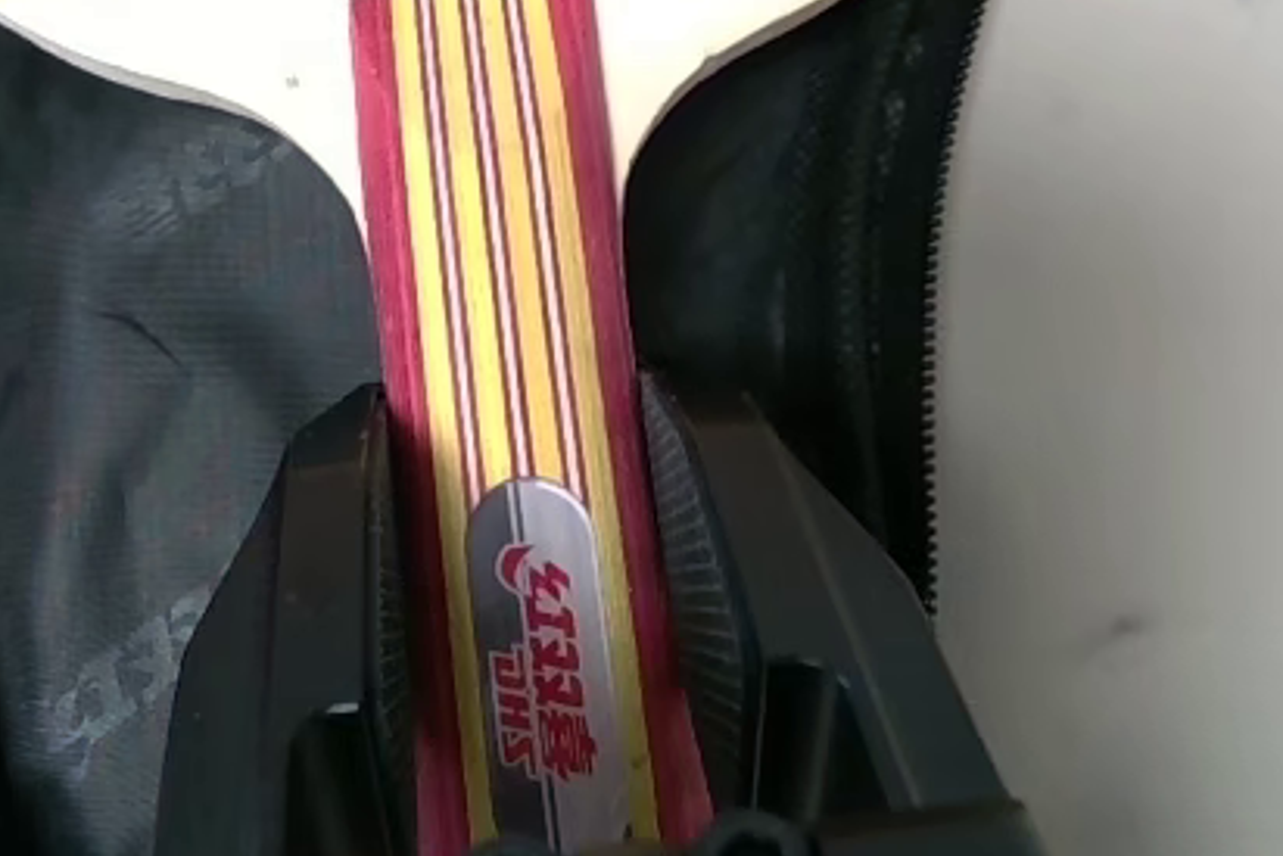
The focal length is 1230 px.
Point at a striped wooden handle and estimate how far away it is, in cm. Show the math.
Position in the image: (552, 714)
Edges: (394, 428), (636, 405)
Apparent span = √((636 - 394)² + (428 - 405)²) = 243 px
True span ≈ 2.4 cm
Distance from the camera = focal length × true span / apparent span = 1230 × 2.4 / 243 = 12.1 cm
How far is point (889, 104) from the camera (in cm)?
14.8
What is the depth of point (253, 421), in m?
0.15
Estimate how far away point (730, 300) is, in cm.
14.8
